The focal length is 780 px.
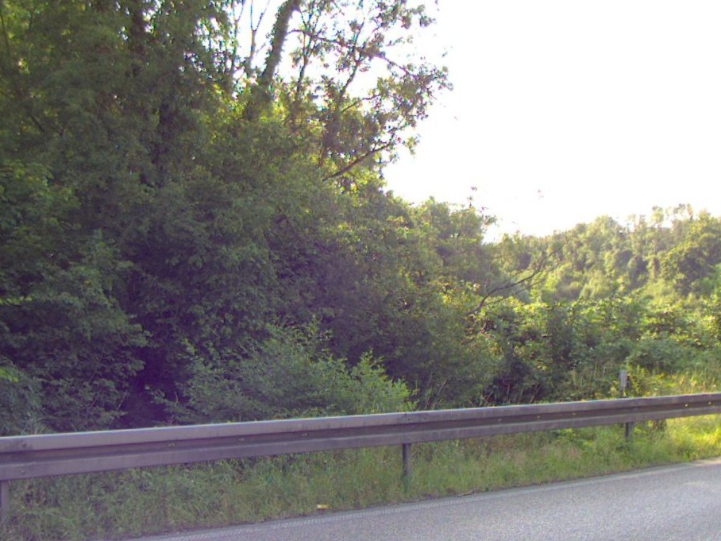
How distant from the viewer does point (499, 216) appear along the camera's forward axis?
25271 millimetres

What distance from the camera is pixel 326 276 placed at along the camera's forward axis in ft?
56.1

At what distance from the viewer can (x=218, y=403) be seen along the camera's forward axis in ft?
40.5

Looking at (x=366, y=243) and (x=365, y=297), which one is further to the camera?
(x=366, y=243)

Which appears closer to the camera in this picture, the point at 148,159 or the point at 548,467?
the point at 548,467

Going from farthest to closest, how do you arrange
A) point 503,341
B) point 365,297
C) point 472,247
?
point 472,247 → point 503,341 → point 365,297

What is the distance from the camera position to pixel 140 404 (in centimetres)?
1513

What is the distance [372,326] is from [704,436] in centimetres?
817

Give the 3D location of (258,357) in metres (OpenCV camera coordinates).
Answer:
(-1.70, 1.38, 12.75)

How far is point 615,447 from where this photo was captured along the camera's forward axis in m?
10.2

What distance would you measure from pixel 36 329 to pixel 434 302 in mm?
11575

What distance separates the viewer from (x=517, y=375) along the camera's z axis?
22.5m

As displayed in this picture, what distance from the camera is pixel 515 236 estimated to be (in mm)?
23726

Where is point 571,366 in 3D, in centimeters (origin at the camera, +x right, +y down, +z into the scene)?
(536, 238, 2048)

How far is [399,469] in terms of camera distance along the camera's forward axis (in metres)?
7.90

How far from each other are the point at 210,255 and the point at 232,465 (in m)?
7.07

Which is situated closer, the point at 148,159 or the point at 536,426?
the point at 536,426

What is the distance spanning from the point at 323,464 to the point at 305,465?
0.27 m

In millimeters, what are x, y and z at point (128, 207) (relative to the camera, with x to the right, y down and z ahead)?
(-4206, -1091, 13911)

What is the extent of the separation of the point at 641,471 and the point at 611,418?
1.47 meters

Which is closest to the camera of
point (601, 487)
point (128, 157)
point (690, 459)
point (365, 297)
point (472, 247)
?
point (601, 487)

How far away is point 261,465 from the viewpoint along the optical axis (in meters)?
7.51

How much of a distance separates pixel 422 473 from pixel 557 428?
3.23m
